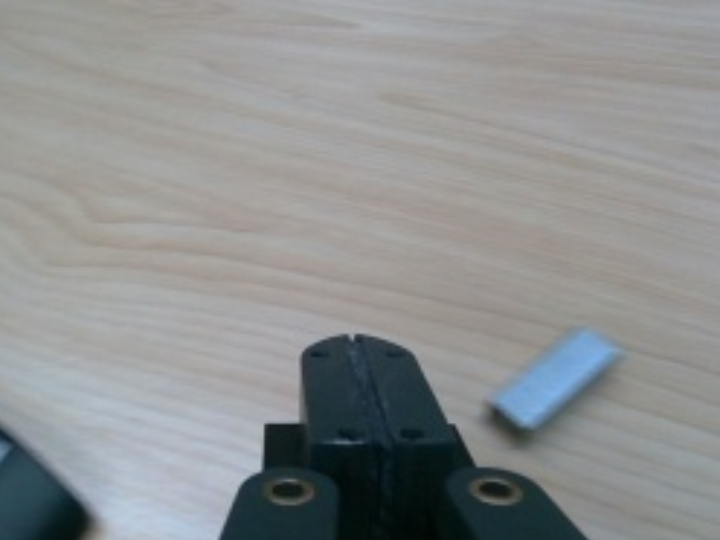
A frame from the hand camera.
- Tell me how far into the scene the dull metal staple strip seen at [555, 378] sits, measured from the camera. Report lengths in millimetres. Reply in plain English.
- The camera sees the dull metal staple strip seen at [555, 378] at a depth of 161 mm.
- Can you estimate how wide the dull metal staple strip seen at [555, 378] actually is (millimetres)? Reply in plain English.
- For the dull metal staple strip seen at [555, 378], the width is 13 mm.
